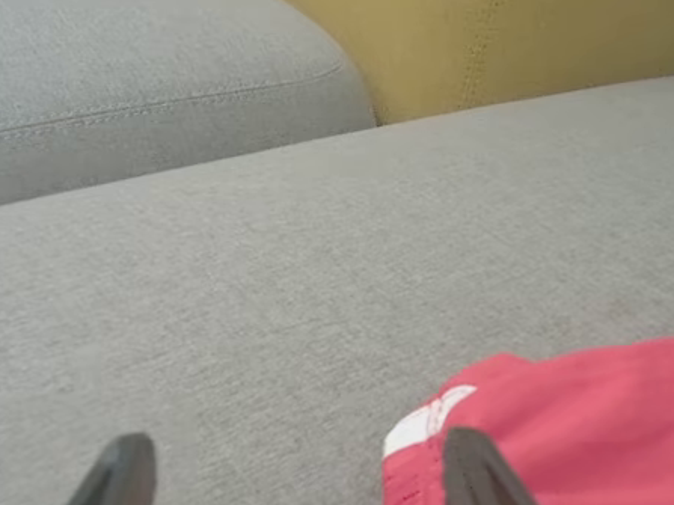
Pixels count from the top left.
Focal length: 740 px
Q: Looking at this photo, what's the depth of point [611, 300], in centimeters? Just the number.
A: 28.6
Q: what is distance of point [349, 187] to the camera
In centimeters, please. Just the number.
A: 35.4
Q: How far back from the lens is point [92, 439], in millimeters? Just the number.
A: 201
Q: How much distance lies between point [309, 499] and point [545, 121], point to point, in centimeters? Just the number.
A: 32.5
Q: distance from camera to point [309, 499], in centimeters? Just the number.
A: 19.3
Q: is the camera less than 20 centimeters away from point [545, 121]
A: nope
